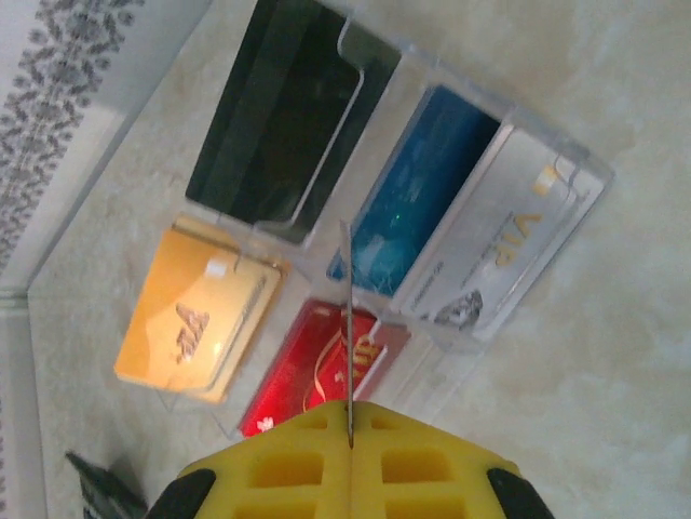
Pixel (118,178) and pixel (478,15): which is further from the camera? Answer: Pixel (118,178)
In this picture, how far from the camera is pixel (462,385)? Answer: 21.5 cm
What's the camera depth reading for pixel (30,368)? Answer: 70.6 cm
Depth of pixel (42,354) from the viewer? Answer: 66.3 cm
From where this photo was taken, how far away is pixel (436,189)? Answer: 16.8 cm
